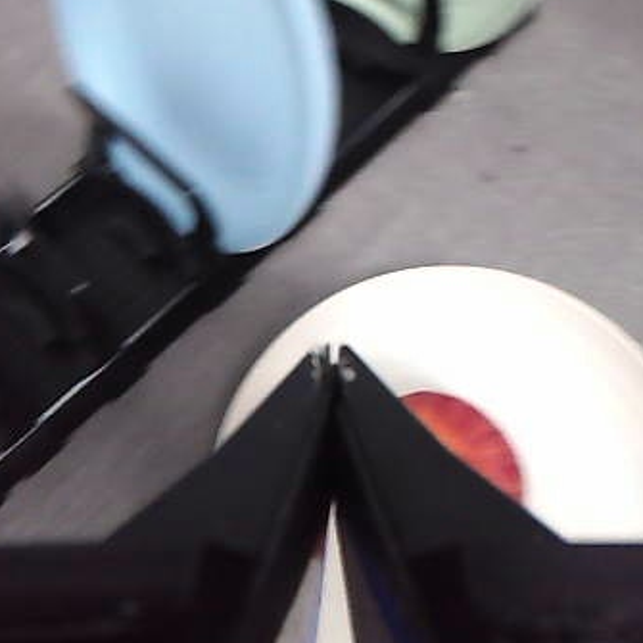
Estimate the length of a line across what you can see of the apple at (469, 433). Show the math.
True span ≈ 5.1 cm
Edges: (420, 391), (525, 481)
Apparent span = √((525 − 420)² + (481 − 391)²) = 138 px
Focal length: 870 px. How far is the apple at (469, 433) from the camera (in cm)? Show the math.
Distance = focal length × true span / apparent span = 870 × 5.1 / 138 = 32.2 cm
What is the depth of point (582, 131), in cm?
46.8
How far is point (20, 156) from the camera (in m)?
0.53
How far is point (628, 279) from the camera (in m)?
0.42
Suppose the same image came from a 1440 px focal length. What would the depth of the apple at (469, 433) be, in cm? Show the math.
Distance = focal length × true span / apparent span = 1440 × 5.1 / 138 = 53.2 cm
